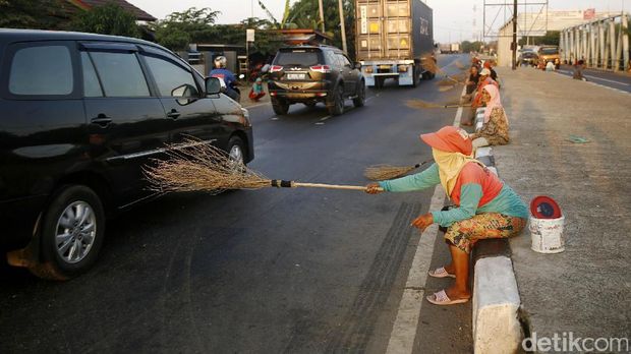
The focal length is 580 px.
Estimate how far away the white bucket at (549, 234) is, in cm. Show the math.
Edges: (546, 218), (546, 253)
Physical span: about 24.0 cm
Apparent span = 253 - 218 = 35 px
Distance = focal length * physical span / apparent span = 580 * 24.0 / 35 = 397.7 cm
